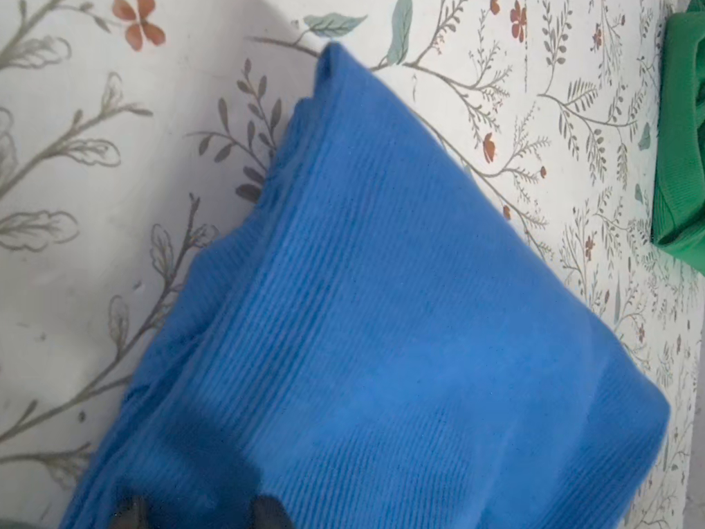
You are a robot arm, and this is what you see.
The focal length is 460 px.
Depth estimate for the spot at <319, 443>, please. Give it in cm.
10.9 cm
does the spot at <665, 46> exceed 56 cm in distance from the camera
no
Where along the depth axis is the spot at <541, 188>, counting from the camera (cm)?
26.5 cm
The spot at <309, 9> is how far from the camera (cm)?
13.2 cm
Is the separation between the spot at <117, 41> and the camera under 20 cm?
yes
